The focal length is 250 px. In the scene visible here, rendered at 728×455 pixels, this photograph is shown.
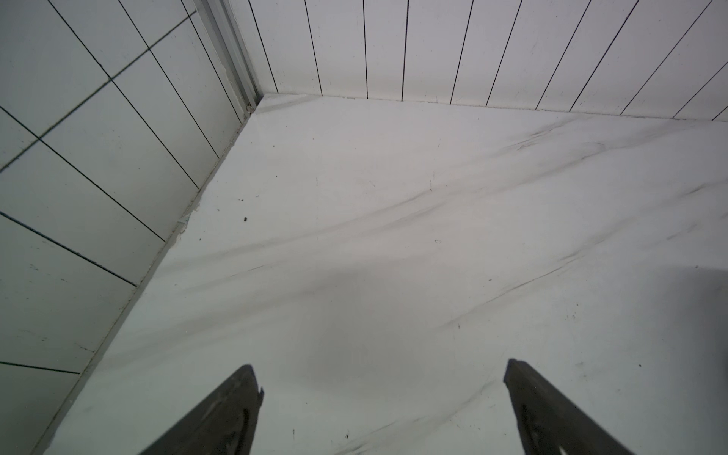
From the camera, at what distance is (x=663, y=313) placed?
215 mm

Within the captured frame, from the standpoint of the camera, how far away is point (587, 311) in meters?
0.215

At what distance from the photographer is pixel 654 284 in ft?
0.747

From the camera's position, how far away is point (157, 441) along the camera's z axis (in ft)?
0.202

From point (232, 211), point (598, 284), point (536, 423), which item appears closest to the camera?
point (536, 423)

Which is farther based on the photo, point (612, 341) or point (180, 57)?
point (180, 57)

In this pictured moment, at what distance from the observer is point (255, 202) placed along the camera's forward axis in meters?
0.279

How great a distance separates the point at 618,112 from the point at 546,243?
294mm

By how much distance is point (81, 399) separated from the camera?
0.182 meters

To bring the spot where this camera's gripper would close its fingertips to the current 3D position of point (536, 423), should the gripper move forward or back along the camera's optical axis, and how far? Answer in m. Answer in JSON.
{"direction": "back", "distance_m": 0.019}

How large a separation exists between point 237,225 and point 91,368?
0.168m

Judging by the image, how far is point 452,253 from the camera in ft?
0.799

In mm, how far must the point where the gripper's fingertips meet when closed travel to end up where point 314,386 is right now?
117

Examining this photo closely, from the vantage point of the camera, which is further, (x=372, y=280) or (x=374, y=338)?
(x=372, y=280)

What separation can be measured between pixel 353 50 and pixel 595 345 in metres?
0.415

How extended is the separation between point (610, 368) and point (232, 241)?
33.7 centimetres

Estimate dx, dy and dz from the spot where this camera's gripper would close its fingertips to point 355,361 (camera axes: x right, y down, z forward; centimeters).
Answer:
(-1.5, 4.5, 10.0)

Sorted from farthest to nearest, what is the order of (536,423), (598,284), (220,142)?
(220,142), (598,284), (536,423)

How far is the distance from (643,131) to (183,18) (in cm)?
60.7

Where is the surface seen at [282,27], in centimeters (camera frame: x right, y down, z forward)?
(-12.9, -26.1, 35.3)

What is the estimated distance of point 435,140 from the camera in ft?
1.090

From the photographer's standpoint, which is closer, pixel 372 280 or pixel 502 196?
pixel 372 280

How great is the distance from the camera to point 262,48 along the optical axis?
376 millimetres

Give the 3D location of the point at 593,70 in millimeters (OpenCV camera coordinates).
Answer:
(294, -200, 343)

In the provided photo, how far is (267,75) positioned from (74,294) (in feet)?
1.136

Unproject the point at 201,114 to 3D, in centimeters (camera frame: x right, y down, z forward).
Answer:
(-23.2, -14.2, 34.0)

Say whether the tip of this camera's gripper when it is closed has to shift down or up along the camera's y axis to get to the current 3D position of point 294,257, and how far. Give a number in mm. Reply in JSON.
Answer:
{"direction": "up", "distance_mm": 24}
